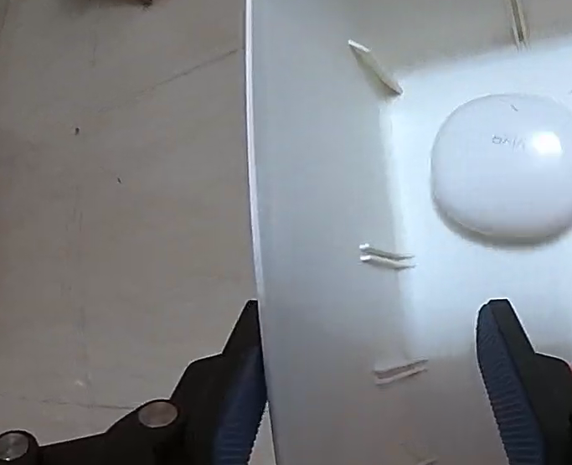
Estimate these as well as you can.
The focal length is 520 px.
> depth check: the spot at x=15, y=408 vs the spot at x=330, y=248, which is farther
The spot at x=15, y=408
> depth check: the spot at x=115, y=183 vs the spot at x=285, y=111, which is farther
The spot at x=115, y=183
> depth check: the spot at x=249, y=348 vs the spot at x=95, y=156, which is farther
The spot at x=95, y=156
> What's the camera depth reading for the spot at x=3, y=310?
1.48 m
